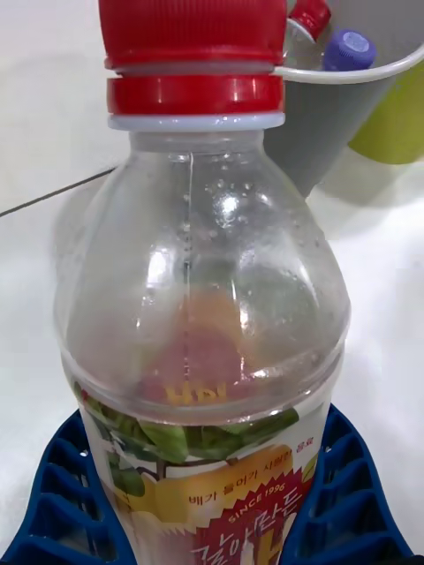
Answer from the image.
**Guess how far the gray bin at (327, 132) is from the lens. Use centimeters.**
Roughly 22.4 centimeters.

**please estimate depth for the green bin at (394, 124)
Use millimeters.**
423 millimeters or so.

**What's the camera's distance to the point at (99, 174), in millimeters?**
Looks like 404 millimeters.

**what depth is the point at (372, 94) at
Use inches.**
Roughly 8.0 inches.

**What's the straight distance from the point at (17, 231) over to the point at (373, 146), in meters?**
Around 0.452 meters, point to point.

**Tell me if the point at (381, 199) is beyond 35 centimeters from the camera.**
yes

